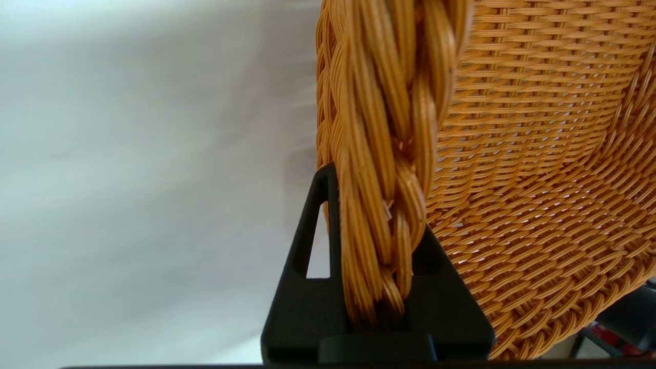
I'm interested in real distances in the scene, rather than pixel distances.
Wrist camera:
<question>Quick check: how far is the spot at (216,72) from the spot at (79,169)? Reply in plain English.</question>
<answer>6.7 cm or so.</answer>
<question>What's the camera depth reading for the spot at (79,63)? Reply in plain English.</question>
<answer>It's roughly 11.6 cm from the lens.</answer>
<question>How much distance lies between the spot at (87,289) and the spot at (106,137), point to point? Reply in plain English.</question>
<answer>The distance is about 7.3 cm.</answer>
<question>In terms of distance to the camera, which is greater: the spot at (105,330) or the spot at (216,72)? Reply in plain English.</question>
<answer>That's the spot at (105,330).</answer>
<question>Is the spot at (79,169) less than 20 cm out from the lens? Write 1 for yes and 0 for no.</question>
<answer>1</answer>
